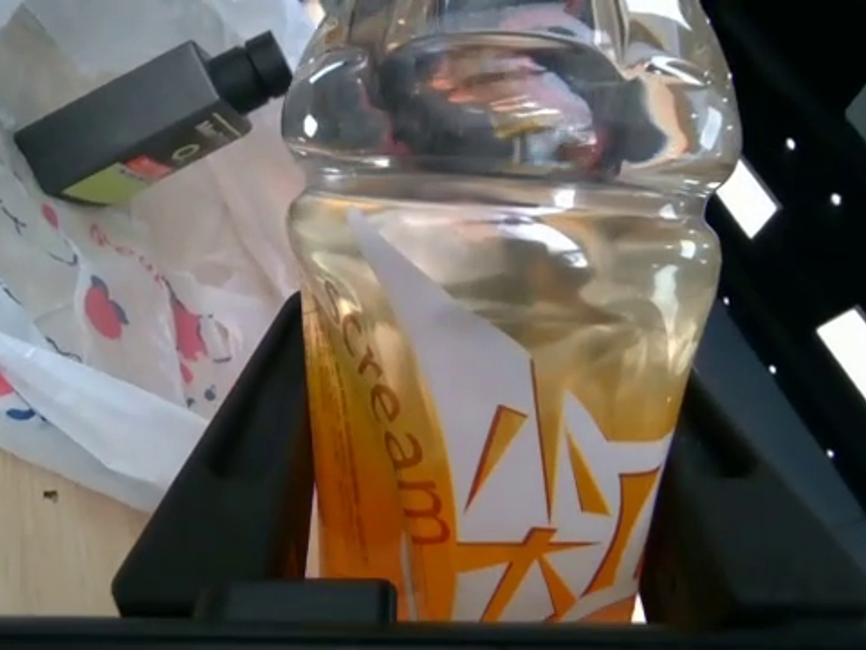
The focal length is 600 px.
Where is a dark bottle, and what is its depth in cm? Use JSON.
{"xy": [150, 118], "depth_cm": 29.9}
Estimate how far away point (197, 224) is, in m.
0.435
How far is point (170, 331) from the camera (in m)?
0.350
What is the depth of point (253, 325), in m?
0.452
